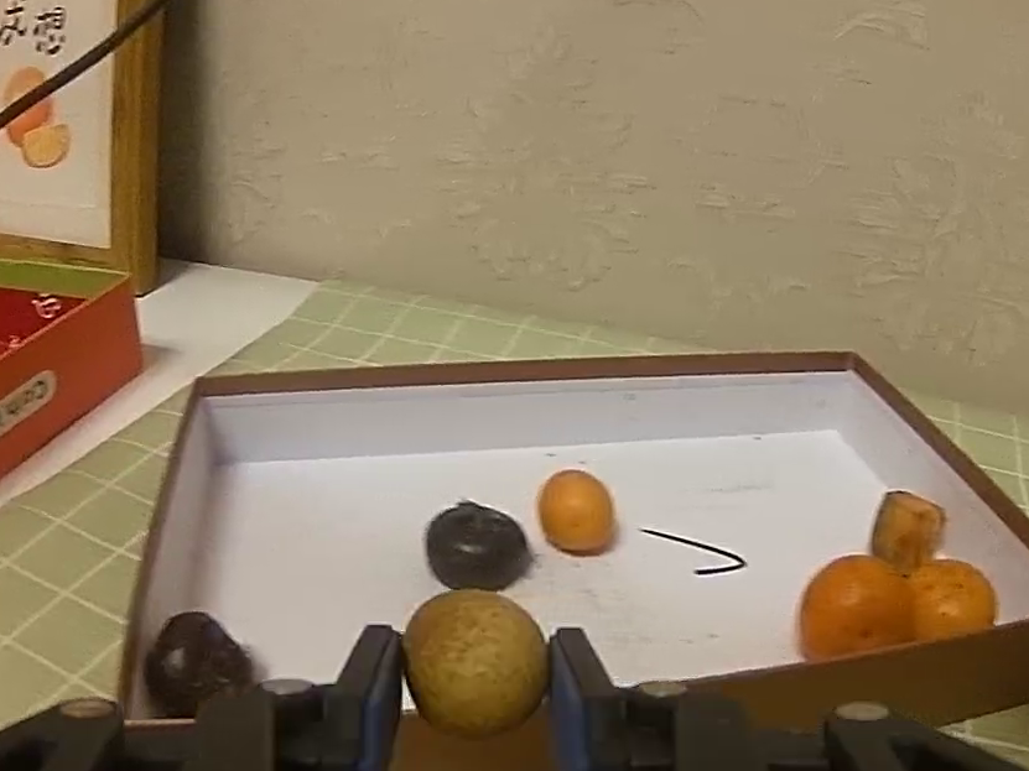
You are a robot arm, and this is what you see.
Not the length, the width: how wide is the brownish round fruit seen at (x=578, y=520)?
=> roughly 3.1 cm
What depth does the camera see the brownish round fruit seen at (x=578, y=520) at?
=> roughly 36.2 cm
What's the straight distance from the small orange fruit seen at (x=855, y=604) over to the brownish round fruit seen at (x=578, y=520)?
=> roughly 11.5 cm
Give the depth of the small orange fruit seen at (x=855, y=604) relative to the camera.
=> roughly 29.5 cm
